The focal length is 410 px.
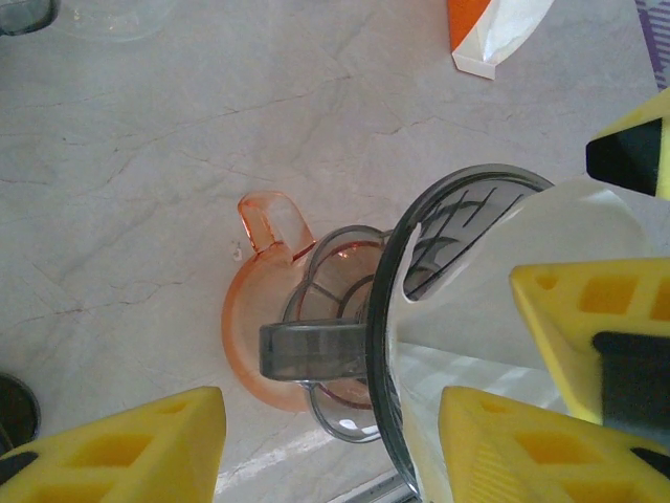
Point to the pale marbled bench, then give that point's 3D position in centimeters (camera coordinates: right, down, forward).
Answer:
(157, 190), at (-9.9, -3.6, 23.5)

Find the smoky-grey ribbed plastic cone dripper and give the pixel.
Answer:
[450,215]

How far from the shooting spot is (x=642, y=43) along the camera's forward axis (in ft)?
1.738

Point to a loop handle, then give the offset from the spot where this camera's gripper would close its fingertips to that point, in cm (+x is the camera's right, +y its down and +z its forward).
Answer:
(314, 350), offset (-0.5, -0.8, 2.2)

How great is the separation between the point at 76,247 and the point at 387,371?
188 millimetres

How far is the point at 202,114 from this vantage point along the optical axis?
25.3 centimetres

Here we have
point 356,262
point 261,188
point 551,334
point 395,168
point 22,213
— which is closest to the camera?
point 551,334

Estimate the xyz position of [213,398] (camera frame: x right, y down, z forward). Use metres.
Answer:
(-0.024, 0.030, 0.084)

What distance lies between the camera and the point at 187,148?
0.808 ft

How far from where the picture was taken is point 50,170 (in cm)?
21.2

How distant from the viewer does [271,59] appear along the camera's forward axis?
28.1 cm

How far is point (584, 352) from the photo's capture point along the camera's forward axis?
0.078m

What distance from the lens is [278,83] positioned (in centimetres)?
28.1

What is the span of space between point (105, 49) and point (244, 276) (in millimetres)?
152

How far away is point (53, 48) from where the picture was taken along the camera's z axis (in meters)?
0.221

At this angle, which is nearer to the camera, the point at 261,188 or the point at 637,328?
the point at 637,328

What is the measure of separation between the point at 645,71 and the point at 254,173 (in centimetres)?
55.4

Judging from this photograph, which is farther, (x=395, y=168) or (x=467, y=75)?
(x=467, y=75)

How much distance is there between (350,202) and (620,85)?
16.70 inches

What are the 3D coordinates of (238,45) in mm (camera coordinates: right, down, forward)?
(-60, -137, 270)

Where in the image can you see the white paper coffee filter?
[484, 288]
